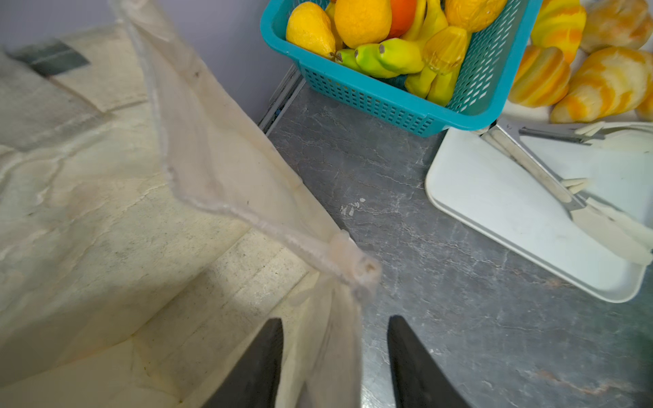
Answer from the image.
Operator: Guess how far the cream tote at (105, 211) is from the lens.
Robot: That's 167 millimeters.
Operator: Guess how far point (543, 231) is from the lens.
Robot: That's 293 millimeters.
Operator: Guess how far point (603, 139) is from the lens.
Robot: That's 286 millimeters.
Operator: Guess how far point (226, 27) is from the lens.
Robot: That's 254 millimeters.
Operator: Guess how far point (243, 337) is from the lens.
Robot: That's 275 millimeters.
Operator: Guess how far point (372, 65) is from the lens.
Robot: That's 244 millimeters.
